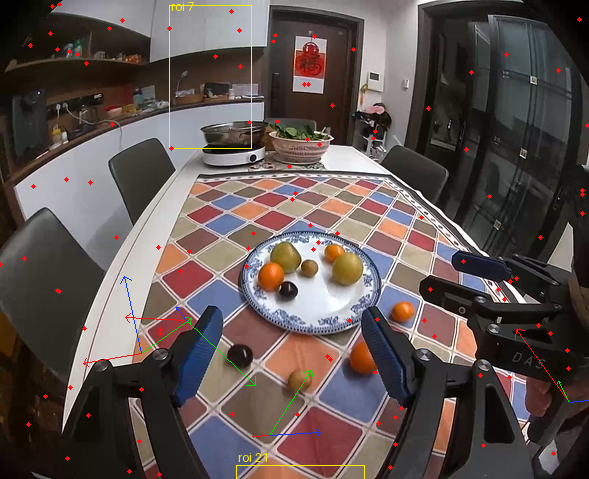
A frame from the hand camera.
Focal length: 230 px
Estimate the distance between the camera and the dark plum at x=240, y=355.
22.9 cm
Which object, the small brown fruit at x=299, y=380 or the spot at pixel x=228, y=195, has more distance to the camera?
the spot at pixel x=228, y=195
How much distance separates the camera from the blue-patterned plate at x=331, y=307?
31.2 cm
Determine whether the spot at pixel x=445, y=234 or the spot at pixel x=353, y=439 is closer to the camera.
the spot at pixel x=353, y=439
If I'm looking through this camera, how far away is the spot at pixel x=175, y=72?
141.7 cm
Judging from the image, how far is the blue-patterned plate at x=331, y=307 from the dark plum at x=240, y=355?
14.5 cm
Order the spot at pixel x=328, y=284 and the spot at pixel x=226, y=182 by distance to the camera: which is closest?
the spot at pixel x=328, y=284
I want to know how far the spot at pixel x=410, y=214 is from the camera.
56.8 cm
